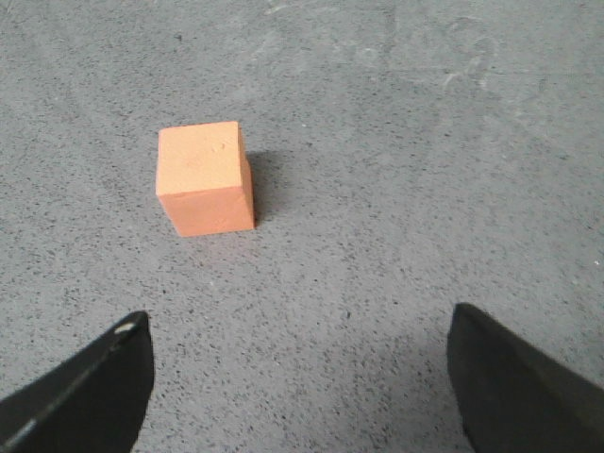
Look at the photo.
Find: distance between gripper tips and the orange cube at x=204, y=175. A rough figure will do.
approximately 9 in
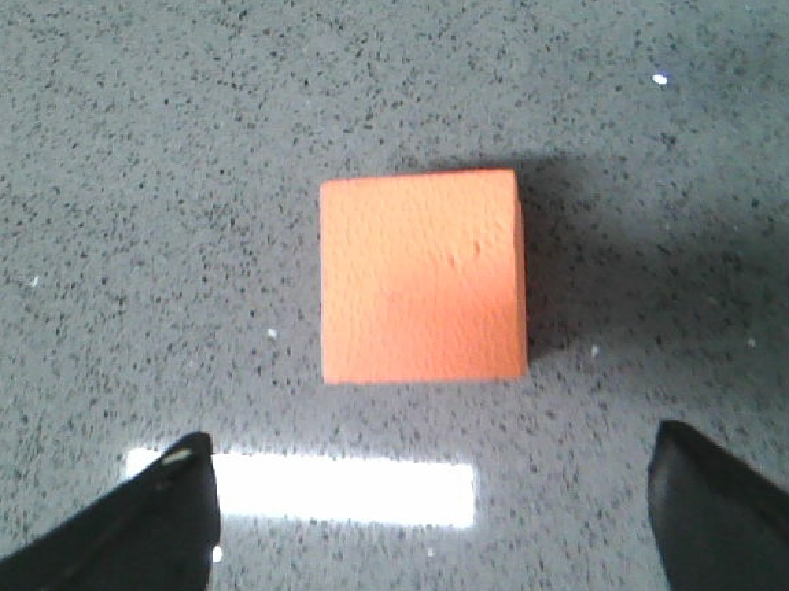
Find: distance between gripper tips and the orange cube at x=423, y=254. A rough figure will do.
approximately 4 in
